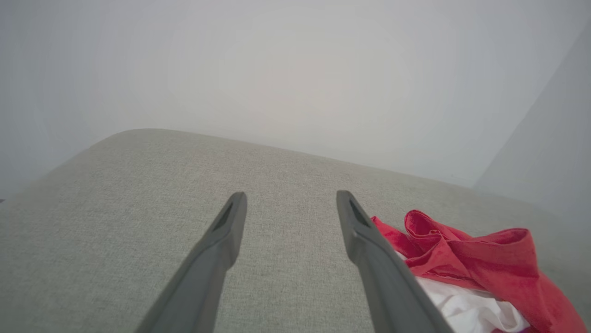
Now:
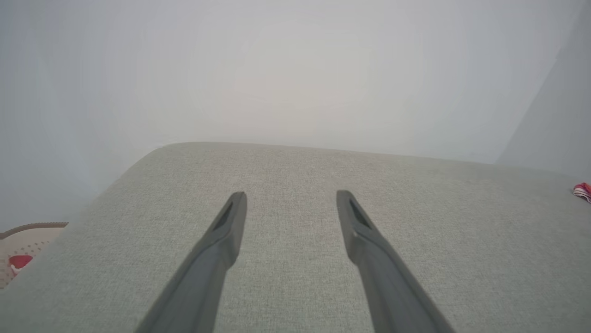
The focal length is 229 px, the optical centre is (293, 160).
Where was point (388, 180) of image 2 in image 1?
[362, 194]
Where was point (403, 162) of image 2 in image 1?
[381, 176]
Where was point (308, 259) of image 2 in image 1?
[260, 274]
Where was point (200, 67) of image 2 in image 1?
[181, 51]
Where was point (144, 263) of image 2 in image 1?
[68, 262]
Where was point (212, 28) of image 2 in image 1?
[198, 12]
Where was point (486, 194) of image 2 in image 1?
[460, 219]
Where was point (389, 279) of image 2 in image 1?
on the gripper
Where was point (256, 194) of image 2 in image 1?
[216, 194]
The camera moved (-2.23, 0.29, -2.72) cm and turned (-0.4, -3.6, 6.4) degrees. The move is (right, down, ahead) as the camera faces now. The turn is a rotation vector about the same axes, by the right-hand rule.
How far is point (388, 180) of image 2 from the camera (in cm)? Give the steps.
In image 1: (362, 194)
Lens distortion: small
Corrected for the turn = (362, 194) rotated by (0.4, 3.6, -6.4) degrees = (381, 184)
Shift in x = 381 - 388 = -7 px, too small to triangulate
Estimated depth ≈ 38.4 cm
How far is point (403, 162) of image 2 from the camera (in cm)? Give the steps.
In image 1: (381, 176)
Lens distortion: small
Corrected for the turn = (381, 176) rotated by (0.4, 3.6, -6.4) degrees = (399, 164)
Shift in x = 399 - 403 = -4 px, too small to triangulate
Estimated depth ≈ 43.8 cm
